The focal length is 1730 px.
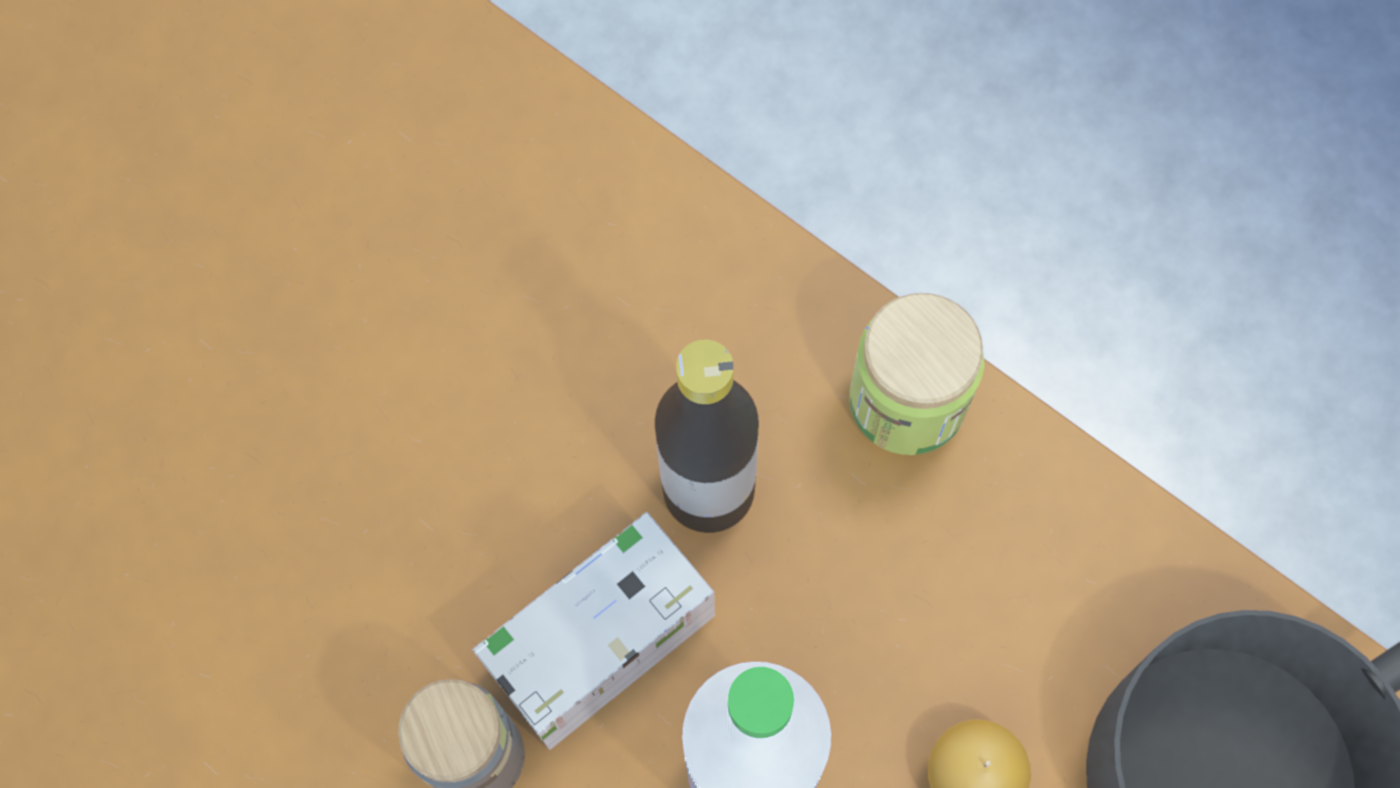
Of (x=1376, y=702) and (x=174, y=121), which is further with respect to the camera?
(x=174, y=121)

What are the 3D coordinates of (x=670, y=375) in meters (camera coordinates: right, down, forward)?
(-0.020, -0.012, 1.151)

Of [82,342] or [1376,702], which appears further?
[82,342]

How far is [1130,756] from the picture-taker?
1.061 m

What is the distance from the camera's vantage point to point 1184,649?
1.073m

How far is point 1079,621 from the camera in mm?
1093

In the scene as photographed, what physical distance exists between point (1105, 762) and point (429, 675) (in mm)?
415

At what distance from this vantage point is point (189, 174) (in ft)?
3.950

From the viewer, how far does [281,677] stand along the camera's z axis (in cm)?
108.8

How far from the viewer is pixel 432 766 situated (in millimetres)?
949

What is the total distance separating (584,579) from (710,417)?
0.510 ft

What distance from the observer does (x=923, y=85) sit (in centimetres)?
219.7

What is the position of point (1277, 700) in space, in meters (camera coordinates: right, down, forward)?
(0.357, 0.189, 1.071)

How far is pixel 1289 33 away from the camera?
7.265 feet

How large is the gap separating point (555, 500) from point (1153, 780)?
1.349 feet

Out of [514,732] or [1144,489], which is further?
[1144,489]

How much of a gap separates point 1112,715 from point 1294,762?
0.469 feet
